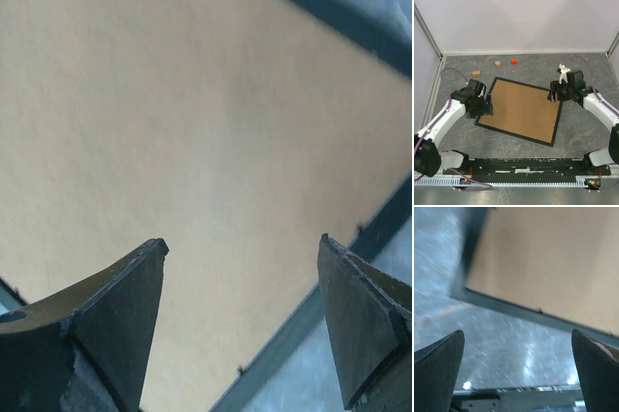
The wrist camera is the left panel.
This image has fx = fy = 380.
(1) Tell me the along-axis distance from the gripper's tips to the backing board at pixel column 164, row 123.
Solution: 13.0 cm or so.
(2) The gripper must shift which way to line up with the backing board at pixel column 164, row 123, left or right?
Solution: Left, no doubt.
